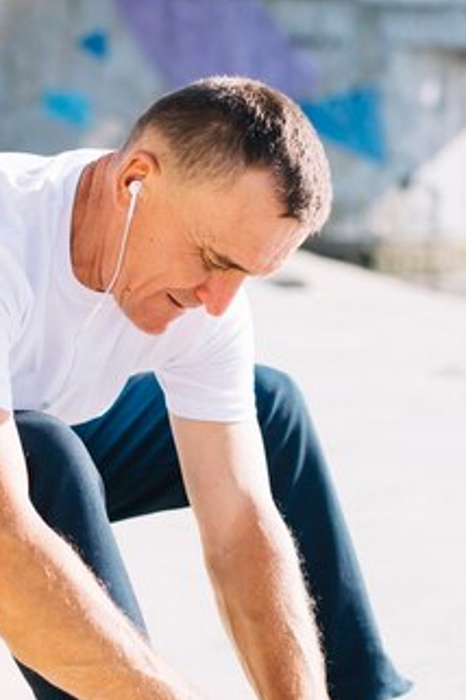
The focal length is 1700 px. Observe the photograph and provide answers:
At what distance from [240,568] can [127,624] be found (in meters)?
0.38

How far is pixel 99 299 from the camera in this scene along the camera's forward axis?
2108mm

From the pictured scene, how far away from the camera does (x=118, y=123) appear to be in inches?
945

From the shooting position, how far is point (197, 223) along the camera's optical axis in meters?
1.96

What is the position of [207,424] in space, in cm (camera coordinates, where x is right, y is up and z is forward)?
(-3, -10, 223)

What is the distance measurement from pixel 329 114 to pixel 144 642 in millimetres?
23518

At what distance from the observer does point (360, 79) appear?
24.9 metres

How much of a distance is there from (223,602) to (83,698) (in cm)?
45

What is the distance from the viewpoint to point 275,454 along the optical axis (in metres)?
2.35

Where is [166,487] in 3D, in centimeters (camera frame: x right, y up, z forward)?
(-10, -20, 245)

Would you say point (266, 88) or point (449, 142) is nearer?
point (266, 88)

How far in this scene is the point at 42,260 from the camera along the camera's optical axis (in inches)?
80.4

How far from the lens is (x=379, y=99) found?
82.3ft

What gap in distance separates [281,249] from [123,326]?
27 cm

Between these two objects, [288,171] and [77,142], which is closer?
[288,171]

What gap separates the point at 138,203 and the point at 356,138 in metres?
23.4

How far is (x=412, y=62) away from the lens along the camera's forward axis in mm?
25385

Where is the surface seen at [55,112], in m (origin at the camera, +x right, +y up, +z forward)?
(-2.46, 3.29, 23.66)

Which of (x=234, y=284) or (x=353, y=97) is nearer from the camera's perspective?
(x=234, y=284)

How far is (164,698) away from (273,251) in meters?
0.54

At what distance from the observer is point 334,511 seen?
2.32m
